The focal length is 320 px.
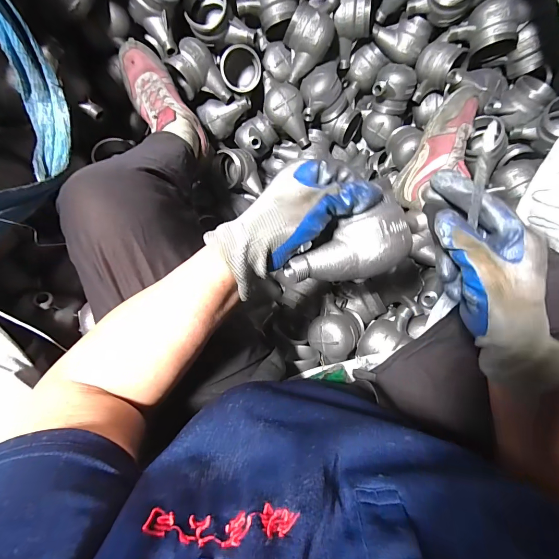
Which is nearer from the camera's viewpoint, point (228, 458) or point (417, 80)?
point (228, 458)

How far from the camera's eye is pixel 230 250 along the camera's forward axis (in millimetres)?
245

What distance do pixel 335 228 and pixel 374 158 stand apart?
1.779ft

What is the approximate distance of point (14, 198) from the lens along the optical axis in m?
0.352

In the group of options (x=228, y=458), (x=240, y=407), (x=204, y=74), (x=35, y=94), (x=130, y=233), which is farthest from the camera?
(x=204, y=74)

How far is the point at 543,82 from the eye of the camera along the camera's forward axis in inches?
23.50

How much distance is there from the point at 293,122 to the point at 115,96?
34.6cm

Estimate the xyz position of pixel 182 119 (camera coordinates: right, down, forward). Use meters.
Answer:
(-0.167, -0.276, 0.548)

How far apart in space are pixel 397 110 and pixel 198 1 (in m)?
0.445

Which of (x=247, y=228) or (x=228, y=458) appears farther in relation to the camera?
(x=247, y=228)

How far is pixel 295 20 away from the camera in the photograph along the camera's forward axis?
0.576m

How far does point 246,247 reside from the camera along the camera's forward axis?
249 mm

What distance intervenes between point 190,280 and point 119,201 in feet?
0.311

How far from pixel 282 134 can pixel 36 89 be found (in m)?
0.447

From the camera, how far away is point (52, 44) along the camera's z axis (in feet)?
1.412

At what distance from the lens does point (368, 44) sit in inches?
26.12

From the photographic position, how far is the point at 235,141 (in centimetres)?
71.8

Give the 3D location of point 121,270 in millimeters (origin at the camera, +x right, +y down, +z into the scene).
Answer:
(-141, -8, 284)

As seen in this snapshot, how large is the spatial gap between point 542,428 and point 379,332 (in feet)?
0.896

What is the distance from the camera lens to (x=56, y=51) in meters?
0.439

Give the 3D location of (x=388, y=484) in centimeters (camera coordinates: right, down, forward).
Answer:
(6.3, 11.8, 18.3)

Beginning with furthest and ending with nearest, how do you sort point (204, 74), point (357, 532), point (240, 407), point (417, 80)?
point (417, 80), point (204, 74), point (240, 407), point (357, 532)

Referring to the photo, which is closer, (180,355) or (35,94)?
(180,355)
